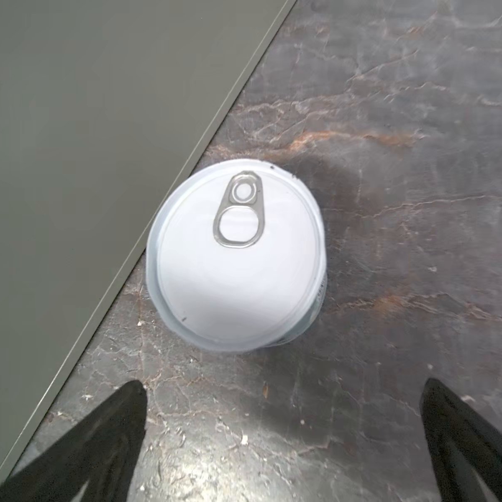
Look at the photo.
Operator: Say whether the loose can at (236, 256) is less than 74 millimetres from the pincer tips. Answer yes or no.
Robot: Yes
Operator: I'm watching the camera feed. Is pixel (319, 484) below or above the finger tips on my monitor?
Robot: Below
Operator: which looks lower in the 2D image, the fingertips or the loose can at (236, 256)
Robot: The fingertips
